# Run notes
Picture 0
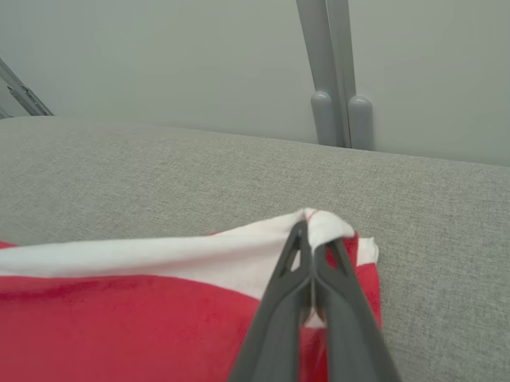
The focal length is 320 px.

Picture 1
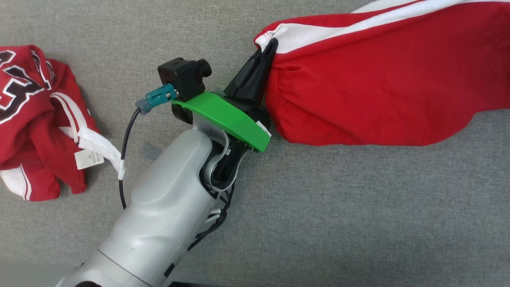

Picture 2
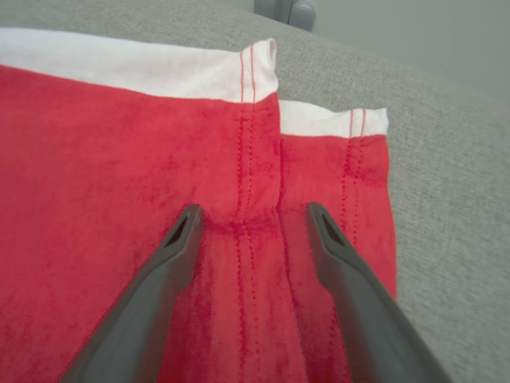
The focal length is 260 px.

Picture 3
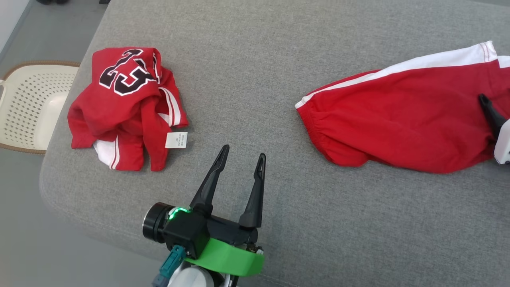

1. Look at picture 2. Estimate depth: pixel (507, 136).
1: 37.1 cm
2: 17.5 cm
2: 17.5 cm
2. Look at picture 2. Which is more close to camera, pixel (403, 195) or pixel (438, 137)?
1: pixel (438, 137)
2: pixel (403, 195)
2: pixel (403, 195)
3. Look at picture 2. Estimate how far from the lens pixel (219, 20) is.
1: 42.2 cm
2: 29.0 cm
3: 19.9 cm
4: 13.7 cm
3: 19.9 cm
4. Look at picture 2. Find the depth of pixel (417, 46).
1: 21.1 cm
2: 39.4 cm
2: 39.4 cm
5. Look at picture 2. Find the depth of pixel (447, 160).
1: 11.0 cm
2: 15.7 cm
2: 15.7 cm
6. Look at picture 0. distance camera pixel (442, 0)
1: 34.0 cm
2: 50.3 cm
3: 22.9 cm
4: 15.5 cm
1: 34.0 cm
